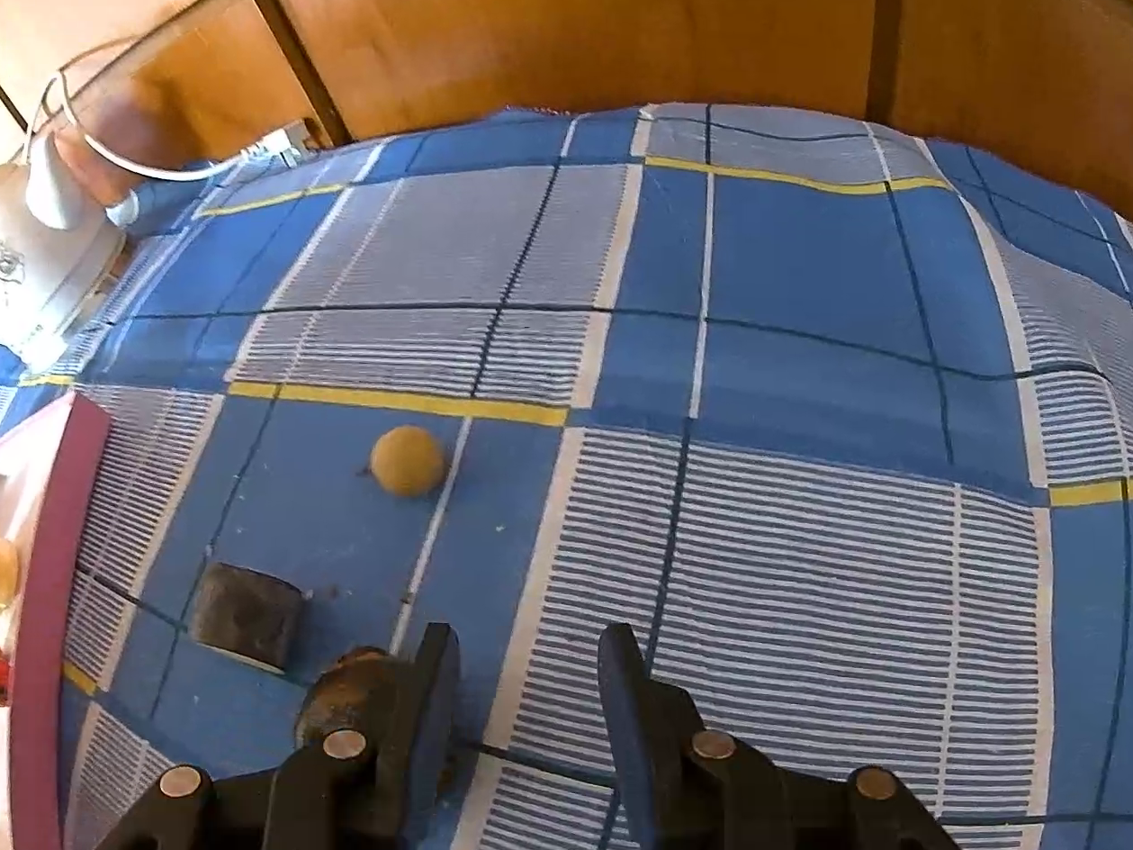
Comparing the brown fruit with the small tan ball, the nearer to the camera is the brown fruit.
